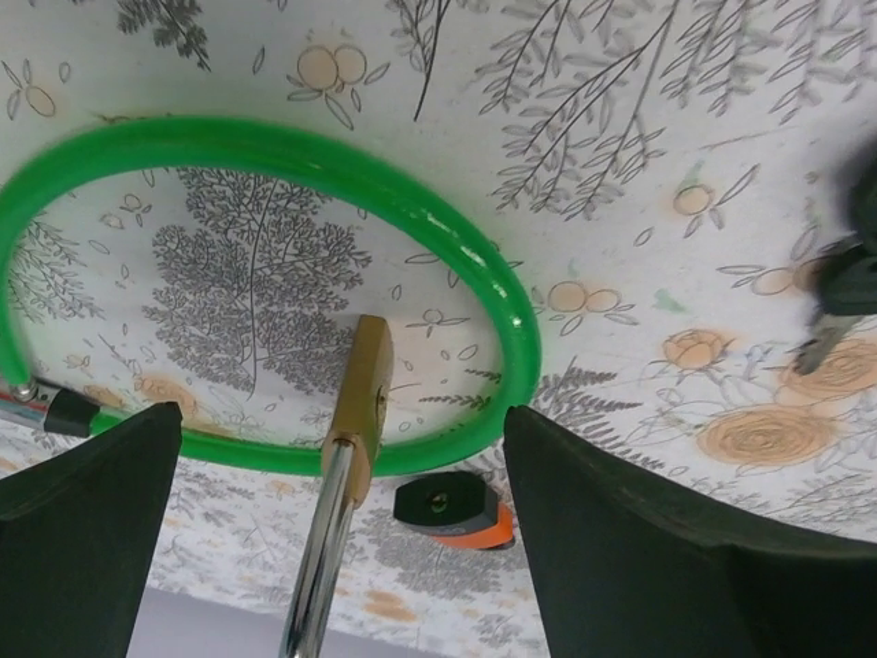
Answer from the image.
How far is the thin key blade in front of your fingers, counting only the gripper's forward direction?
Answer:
around 22 mm
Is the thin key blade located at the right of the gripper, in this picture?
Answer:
yes
